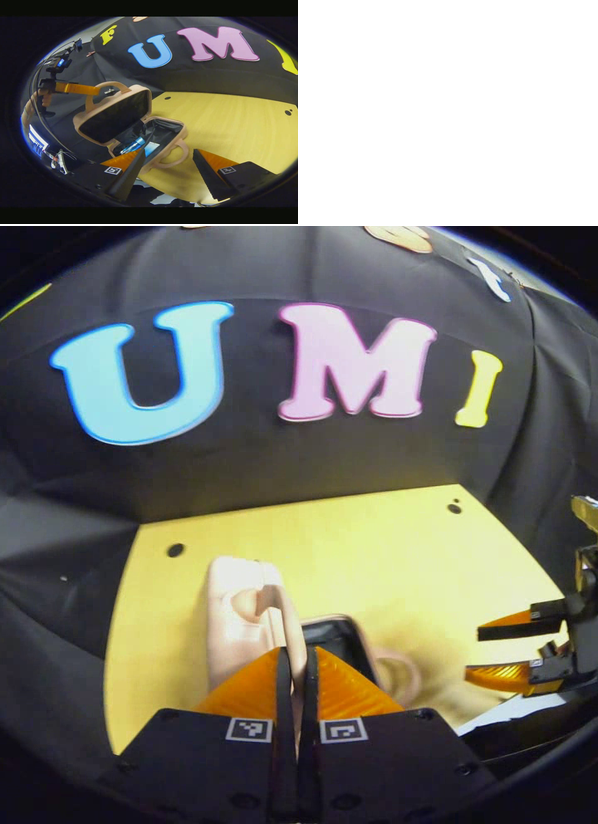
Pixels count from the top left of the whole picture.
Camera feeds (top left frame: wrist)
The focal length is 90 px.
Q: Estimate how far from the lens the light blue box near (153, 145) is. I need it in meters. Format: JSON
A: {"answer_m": 0.389}
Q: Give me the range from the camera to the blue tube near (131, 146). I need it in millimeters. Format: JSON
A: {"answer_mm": 399}
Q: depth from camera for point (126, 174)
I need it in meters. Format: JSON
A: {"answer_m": 0.071}
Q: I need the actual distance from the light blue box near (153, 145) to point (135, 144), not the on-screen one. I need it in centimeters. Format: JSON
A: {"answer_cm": 8.2}
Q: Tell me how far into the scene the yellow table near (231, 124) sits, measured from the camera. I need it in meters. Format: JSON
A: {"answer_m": 0.290}
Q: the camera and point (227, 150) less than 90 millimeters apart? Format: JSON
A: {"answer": false}
